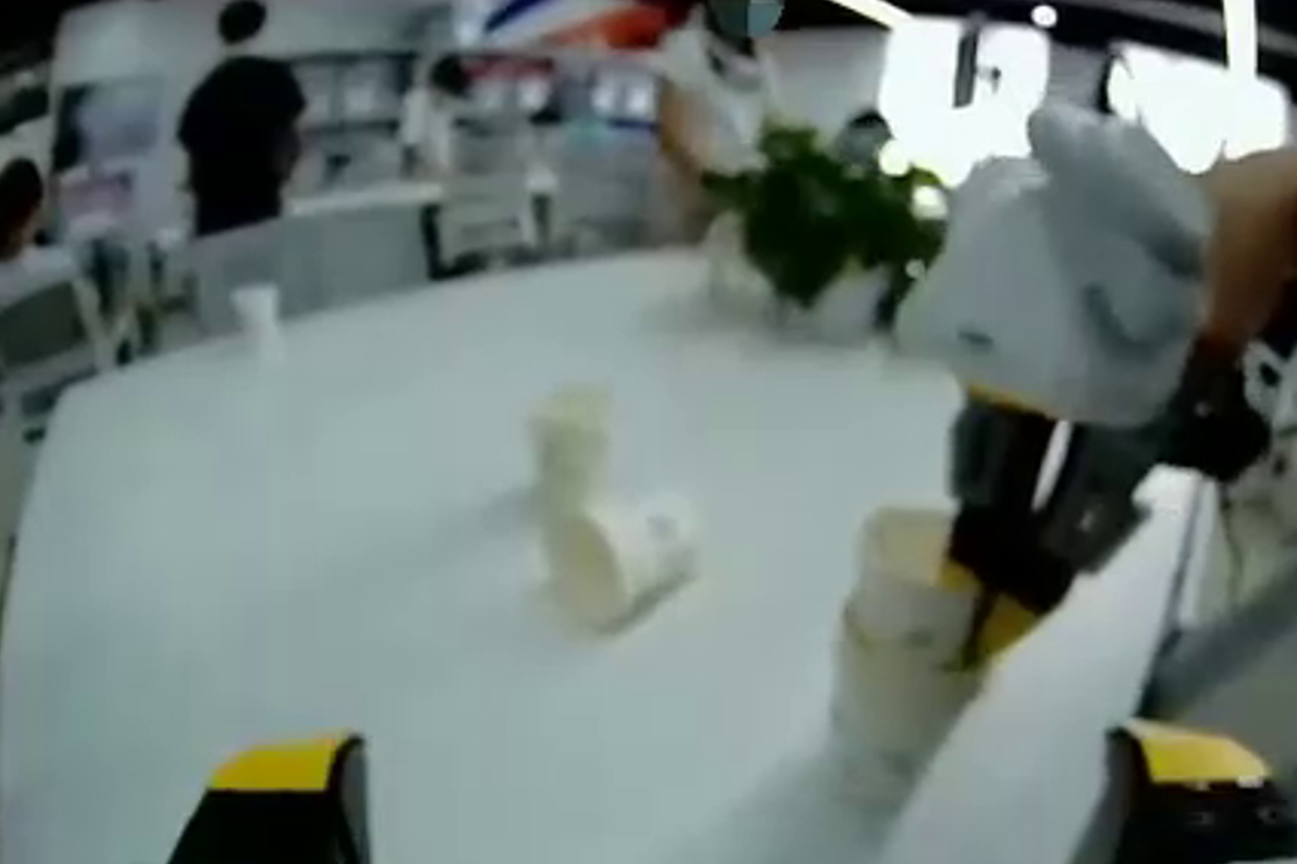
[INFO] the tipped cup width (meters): 0.09
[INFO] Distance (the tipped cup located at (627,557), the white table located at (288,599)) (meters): 0.32
